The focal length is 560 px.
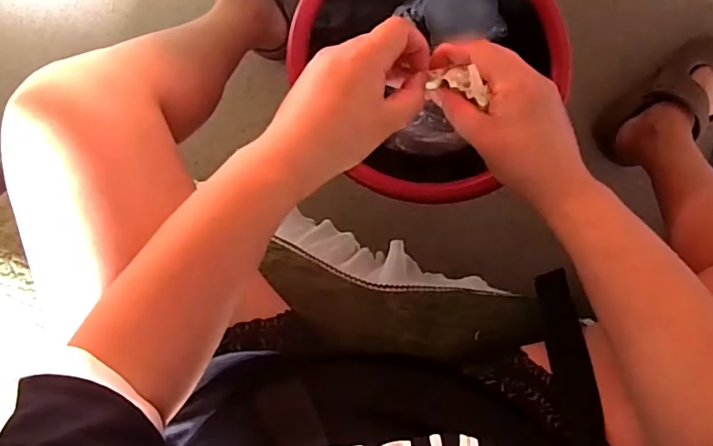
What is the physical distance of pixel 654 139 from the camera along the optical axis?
57.8 cm

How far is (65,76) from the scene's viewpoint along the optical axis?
35.2cm

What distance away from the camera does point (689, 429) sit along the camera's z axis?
0.274 meters

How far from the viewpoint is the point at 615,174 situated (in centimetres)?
75.7

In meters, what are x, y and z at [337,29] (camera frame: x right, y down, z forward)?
(-0.015, -0.173, 0.482)

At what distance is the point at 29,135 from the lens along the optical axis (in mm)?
334

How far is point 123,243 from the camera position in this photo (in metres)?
0.355

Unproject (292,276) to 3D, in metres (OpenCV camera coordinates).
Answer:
(-0.061, 0.050, 0.531)

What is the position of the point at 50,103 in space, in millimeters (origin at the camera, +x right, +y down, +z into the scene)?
(-207, -85, 338)

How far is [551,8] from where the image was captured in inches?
16.20

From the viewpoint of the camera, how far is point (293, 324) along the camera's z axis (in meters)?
0.476

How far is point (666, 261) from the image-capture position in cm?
30.1
